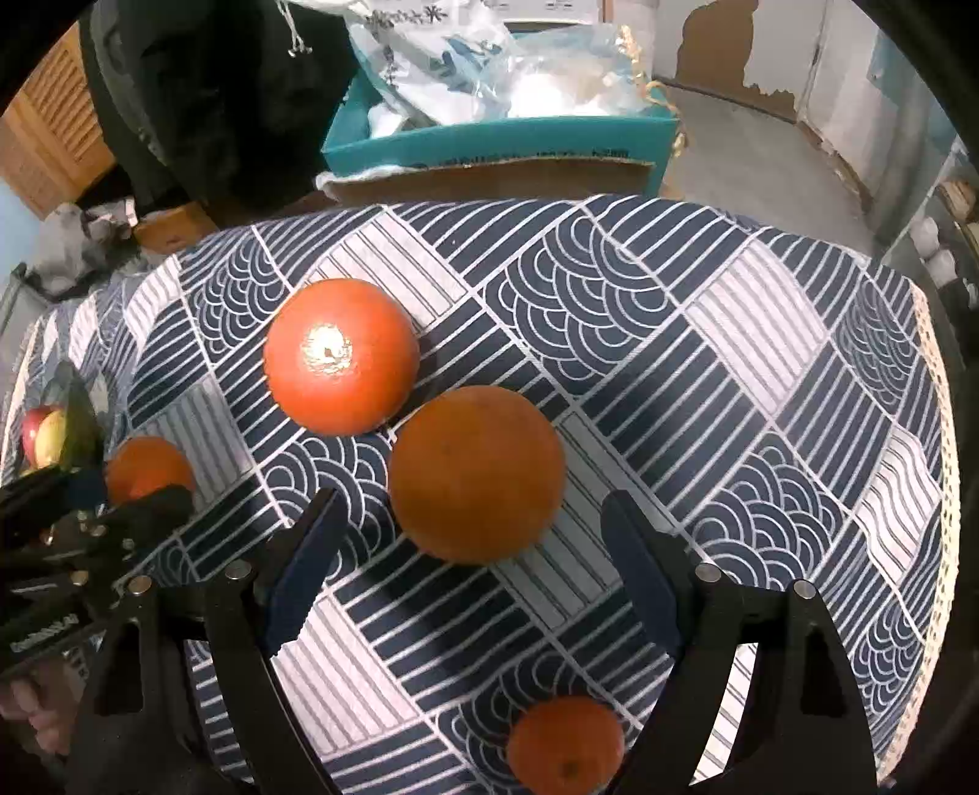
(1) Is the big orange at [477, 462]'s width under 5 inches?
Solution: Yep
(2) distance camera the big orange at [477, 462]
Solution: 4.4 inches
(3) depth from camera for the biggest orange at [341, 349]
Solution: 5.2 inches
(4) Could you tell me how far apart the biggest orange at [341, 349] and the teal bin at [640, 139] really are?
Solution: 13.1 inches
